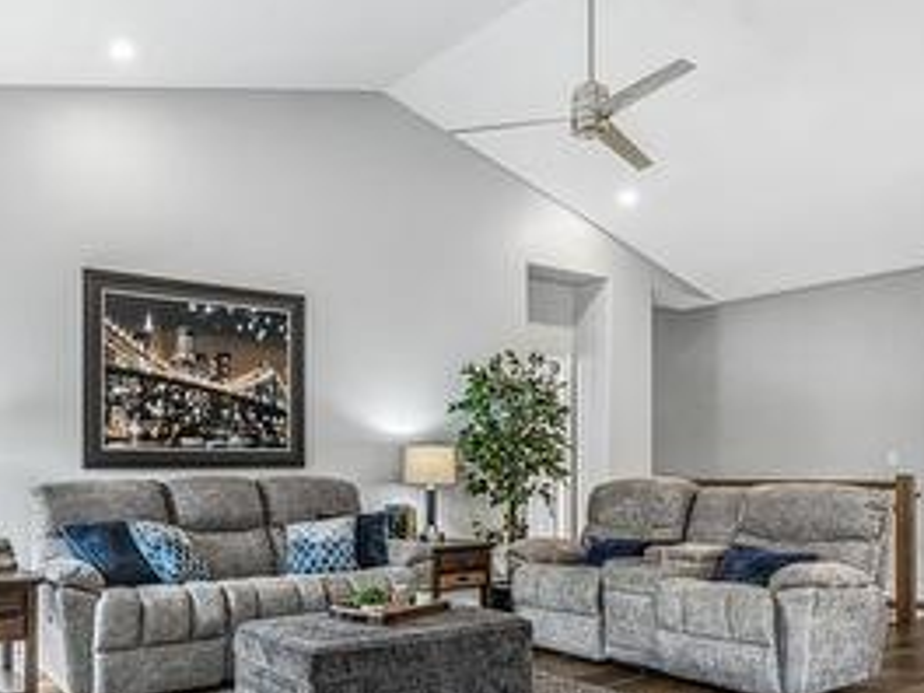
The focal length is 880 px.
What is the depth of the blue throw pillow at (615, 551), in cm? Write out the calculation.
Opposite edges: (585, 550), (644, 554)
True size ≈ 34.0 cm
Apparent size = √((644 − 585)² + (554 − 550)²) = 59 px
Distance from the camera = focal length × true size ÷ apparent size = 880 × 34.0 ÷ 59 = 507.1 cm
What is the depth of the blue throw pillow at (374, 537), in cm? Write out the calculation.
Opposite edges: (371, 512), (373, 568)
True size ≈ 32.4 cm
Apparent size = √((373 − 371)² + (568 − 512)²) = 56 px
Distance from the camera = focal length × true size ÷ apparent size = 880 × 32.4 ÷ 56 = 509.1 cm
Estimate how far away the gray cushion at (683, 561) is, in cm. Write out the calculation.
Opposite edges: (651, 553), (720, 557)
True size ≈ 36.3 cm
Apparent size = √((720 − 651)² + (557 − 553)²) = 69 px
Distance from the camera = focal length × true size ÷ apparent size = 880 × 36.3 ÷ 69 = 463.0 cm
